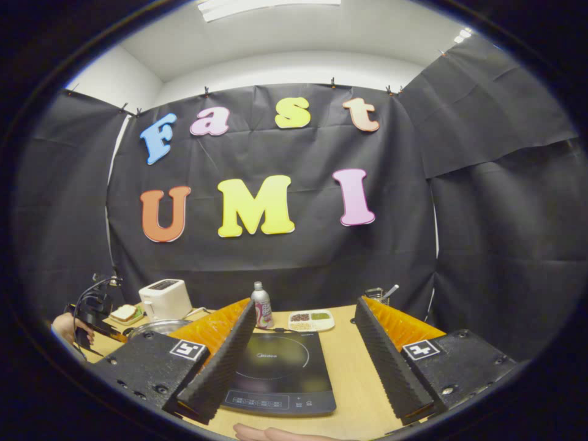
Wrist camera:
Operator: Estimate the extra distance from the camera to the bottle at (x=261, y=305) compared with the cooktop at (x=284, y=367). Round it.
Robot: 0.29 m
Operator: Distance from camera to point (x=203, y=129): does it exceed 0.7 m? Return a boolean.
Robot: true
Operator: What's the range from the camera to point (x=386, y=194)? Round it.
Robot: 0.91 m
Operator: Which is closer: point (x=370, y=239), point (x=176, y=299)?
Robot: point (x=176, y=299)
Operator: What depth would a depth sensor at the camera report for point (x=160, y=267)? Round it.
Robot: 0.85 m
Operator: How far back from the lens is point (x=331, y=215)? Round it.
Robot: 0.91 m
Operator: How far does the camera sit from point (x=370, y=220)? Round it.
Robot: 0.89 m
